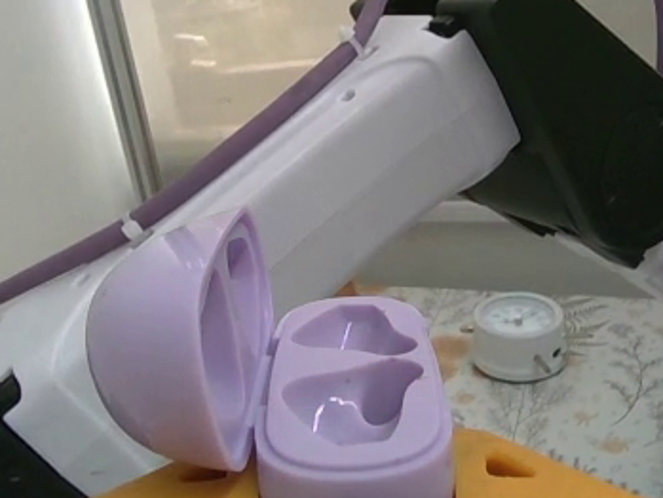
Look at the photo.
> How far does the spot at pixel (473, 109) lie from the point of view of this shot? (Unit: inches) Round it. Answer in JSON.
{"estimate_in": 10}
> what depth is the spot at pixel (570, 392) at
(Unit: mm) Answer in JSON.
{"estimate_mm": 637}
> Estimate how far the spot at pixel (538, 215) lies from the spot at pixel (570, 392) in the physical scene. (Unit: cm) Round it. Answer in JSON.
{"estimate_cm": 40}
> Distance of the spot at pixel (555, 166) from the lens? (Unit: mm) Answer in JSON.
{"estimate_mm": 252}
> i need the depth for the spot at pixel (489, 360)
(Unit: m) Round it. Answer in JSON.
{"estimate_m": 0.67}
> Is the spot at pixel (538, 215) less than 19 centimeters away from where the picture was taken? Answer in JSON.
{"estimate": false}
